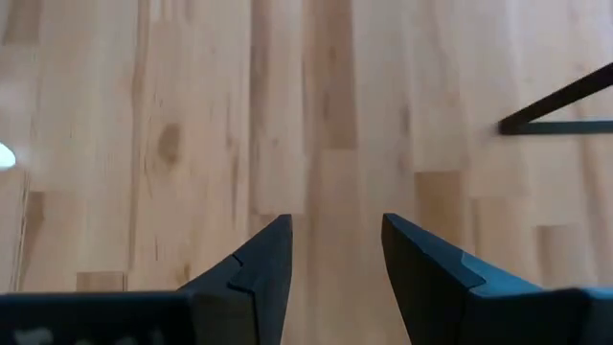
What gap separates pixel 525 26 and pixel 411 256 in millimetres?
283

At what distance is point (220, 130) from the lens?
0.829 ft

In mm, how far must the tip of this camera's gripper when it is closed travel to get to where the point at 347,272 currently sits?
142

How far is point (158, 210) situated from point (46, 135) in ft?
0.376

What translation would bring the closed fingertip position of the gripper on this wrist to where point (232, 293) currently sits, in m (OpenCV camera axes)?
(-0.025, 0.003, -0.054)

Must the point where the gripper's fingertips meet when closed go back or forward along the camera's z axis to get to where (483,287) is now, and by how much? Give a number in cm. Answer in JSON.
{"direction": "back", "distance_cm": 5.0}

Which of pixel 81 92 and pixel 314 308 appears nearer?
pixel 314 308

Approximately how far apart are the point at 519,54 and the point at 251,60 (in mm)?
228

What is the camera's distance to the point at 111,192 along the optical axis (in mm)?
246

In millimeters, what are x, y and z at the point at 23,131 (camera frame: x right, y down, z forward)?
(-238, -33, 253)

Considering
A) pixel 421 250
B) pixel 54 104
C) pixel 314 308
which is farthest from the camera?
pixel 54 104

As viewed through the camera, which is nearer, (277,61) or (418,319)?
(418,319)

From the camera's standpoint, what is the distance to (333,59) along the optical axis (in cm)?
26.1

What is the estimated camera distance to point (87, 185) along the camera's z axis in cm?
24.7

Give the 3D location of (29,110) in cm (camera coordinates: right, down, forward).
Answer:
(-23.6, -5.1, 25.5)

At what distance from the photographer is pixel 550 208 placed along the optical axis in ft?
0.800

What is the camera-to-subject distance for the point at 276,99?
25.7 centimetres

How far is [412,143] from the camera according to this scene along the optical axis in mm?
251

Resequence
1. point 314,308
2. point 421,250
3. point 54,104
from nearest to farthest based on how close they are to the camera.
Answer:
point 421,250, point 314,308, point 54,104

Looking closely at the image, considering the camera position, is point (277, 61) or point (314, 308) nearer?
point (314, 308)

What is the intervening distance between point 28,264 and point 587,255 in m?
0.434

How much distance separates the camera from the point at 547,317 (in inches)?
1.66

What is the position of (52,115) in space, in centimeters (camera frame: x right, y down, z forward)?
(-21.6, -4.7, 25.5)

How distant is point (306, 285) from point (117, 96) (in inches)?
8.60

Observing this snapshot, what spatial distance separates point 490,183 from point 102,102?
324 mm

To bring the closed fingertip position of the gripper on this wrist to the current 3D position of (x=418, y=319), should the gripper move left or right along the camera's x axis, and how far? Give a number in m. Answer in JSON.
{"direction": "right", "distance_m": 0.017}

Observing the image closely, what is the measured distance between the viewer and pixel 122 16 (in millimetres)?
267
